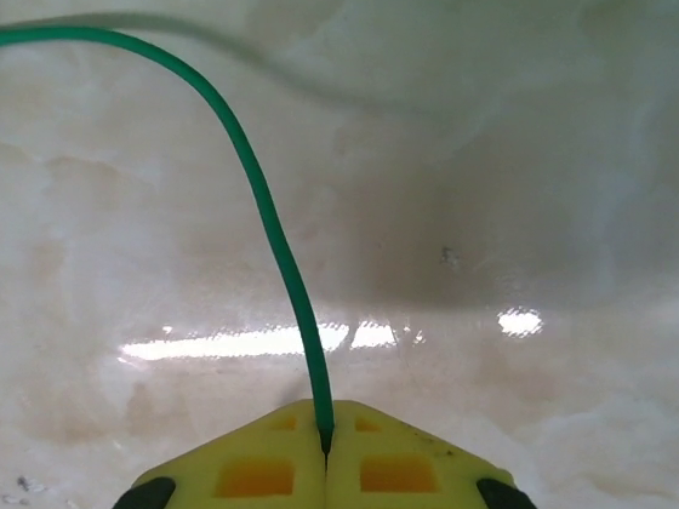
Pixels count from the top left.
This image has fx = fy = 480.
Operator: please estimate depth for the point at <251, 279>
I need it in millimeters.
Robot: 119 mm.
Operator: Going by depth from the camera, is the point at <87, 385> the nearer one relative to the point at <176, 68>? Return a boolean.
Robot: False
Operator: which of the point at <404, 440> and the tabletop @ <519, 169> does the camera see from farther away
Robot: The tabletop @ <519, 169>.
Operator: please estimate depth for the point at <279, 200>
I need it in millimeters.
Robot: 112 mm.
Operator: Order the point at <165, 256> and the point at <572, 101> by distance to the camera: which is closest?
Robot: The point at <572, 101>.
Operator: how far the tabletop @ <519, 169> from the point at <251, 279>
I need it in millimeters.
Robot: 67 mm.
